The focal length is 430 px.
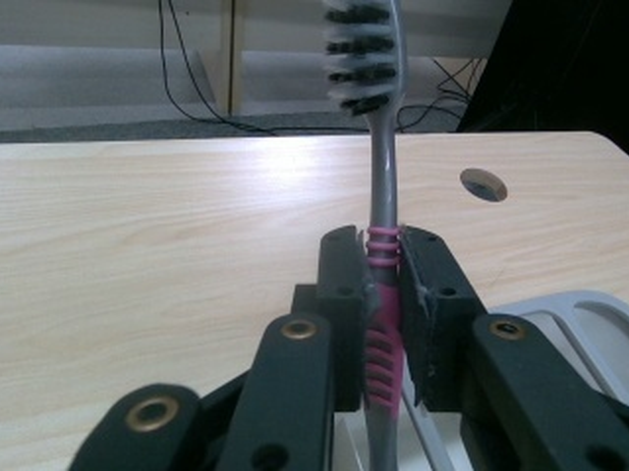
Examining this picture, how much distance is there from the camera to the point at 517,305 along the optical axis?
0.164m

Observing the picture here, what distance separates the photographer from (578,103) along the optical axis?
113.3cm

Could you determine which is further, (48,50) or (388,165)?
(48,50)

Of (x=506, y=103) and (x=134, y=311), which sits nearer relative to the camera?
(x=134, y=311)

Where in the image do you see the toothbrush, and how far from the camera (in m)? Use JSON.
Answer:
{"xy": [380, 210], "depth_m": 0.100}

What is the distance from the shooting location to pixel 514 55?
4.274ft

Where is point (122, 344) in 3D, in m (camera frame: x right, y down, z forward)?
(-0.108, 0.062, 0.246)

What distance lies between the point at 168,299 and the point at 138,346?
3.4 cm

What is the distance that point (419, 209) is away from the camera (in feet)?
1.209

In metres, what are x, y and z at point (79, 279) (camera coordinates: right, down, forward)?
(-0.144, 0.027, 0.270)

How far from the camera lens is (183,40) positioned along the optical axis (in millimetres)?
1261

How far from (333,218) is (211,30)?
114.3 cm

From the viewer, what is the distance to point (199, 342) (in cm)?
25.4

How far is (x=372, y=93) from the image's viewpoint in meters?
0.095

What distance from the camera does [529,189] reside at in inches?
16.46

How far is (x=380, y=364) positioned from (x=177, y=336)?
0.614 ft

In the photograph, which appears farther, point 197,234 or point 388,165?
point 197,234

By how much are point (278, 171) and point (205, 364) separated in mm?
180
